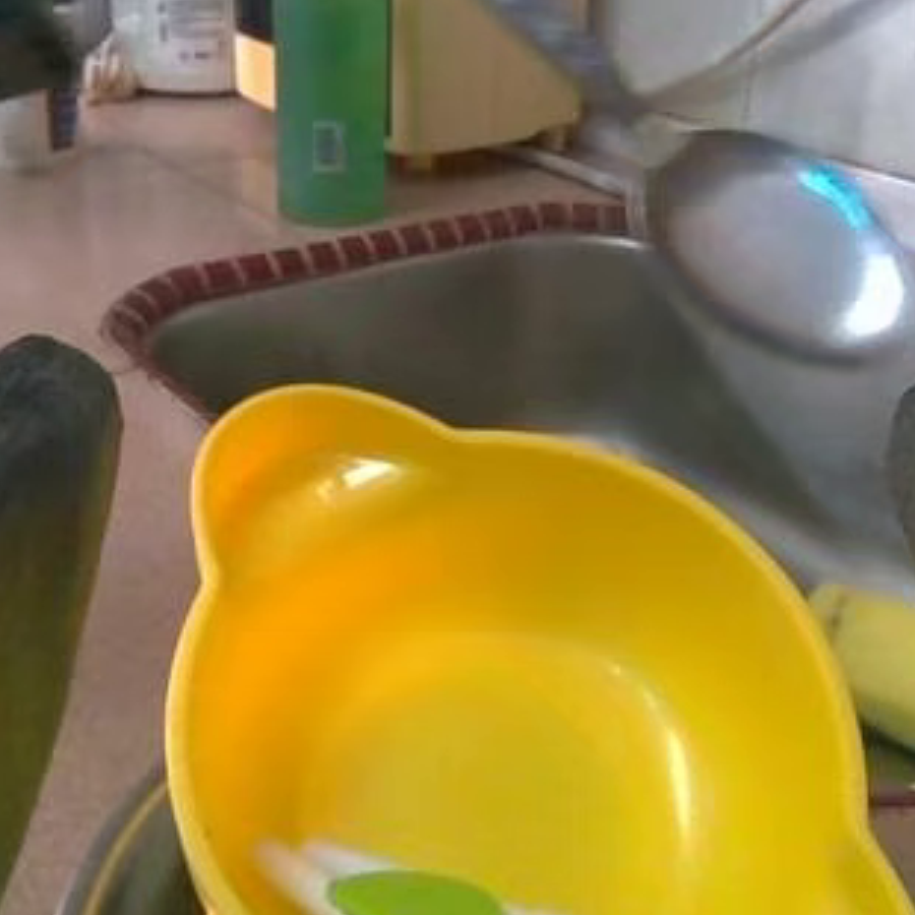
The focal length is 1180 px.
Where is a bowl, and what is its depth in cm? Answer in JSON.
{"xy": [494, 659], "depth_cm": 23.4}
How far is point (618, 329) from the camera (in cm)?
68.9
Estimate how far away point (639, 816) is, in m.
0.21
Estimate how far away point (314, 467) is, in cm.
23.0
